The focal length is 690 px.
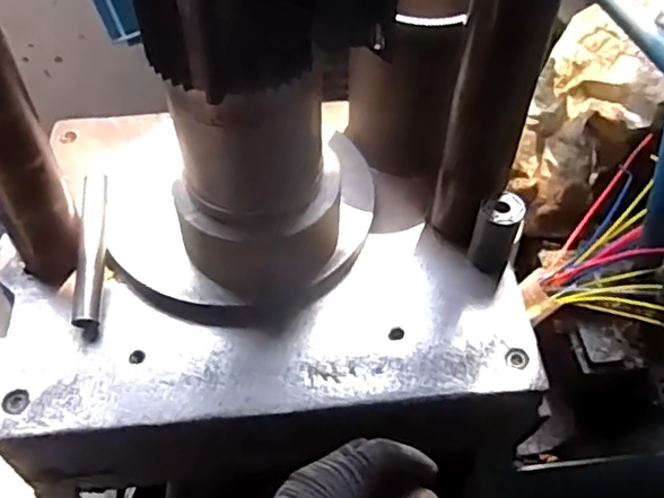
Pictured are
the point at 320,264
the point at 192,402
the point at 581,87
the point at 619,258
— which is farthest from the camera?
the point at 581,87

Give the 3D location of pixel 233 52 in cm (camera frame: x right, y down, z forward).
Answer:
(-6.4, -12.7, 44.6)

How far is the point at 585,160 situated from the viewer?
0.785 meters

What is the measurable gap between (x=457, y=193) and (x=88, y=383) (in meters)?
0.367

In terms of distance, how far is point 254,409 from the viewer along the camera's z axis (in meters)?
0.568

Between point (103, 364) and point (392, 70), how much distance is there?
0.365m

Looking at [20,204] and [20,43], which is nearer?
[20,204]

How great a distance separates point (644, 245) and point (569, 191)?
0.434ft

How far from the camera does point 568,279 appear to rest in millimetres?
733

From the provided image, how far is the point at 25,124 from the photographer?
53.4cm

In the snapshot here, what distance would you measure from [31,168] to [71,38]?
0.668m

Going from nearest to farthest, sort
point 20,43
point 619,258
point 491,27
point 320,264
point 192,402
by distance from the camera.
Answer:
point 491,27, point 192,402, point 320,264, point 619,258, point 20,43

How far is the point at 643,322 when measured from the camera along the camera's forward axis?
0.710 meters

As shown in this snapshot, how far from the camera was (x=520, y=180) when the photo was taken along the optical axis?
817mm

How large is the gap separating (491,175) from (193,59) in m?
0.289

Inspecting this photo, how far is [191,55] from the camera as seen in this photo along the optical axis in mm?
446

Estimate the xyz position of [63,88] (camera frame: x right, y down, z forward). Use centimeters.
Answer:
(-46.6, -27.9, 119.4)

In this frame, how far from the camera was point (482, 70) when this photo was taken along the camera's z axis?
0.543m

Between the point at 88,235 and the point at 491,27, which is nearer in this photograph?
the point at 491,27

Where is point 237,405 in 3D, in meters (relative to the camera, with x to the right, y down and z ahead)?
(-0.077, 0.128, 0.569)

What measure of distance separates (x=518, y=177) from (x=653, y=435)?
311 millimetres

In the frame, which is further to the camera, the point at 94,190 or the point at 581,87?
the point at 581,87

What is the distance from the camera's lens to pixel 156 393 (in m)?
0.575
